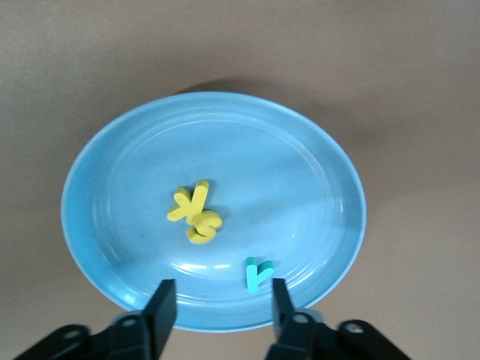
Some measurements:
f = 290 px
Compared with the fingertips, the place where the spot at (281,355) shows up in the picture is lower.
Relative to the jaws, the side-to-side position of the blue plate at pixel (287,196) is 1.6 inches right.
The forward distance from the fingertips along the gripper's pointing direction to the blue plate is 1.6 inches.
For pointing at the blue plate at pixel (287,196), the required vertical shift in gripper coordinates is up.
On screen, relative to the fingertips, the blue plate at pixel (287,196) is higher.
